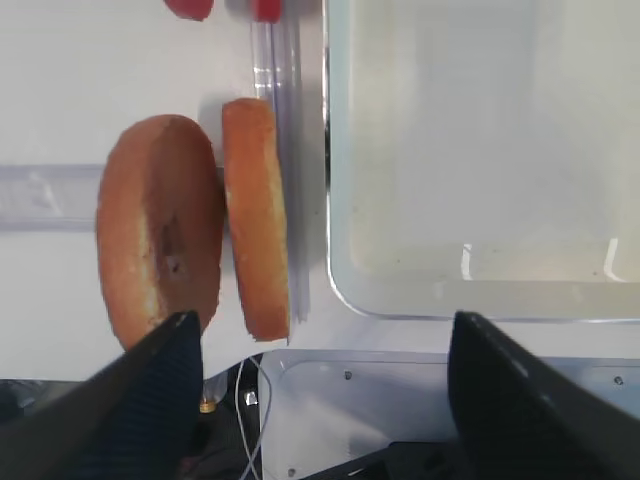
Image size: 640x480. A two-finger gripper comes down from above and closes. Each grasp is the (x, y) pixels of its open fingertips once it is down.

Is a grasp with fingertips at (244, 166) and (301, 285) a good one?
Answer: No

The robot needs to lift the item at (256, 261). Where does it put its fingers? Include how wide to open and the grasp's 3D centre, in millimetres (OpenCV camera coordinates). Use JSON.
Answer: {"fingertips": [[219, 224], [327, 213]], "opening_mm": 41, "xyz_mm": [-18, 0, 181]}

